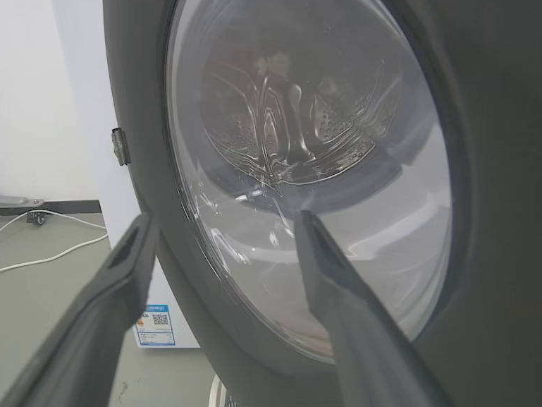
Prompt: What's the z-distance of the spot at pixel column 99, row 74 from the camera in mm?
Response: 398 millimeters.

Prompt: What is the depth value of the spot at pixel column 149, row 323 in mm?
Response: 613 millimeters.

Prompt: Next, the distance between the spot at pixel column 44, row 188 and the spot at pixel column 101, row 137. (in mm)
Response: 870 millimeters.

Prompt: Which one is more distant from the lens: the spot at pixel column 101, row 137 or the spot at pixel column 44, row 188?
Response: The spot at pixel column 44, row 188.

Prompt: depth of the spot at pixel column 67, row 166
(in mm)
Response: 1075 millimeters.

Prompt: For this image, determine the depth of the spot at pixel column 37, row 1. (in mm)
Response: 834 millimeters.

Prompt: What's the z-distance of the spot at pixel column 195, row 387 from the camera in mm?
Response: 613 millimeters.

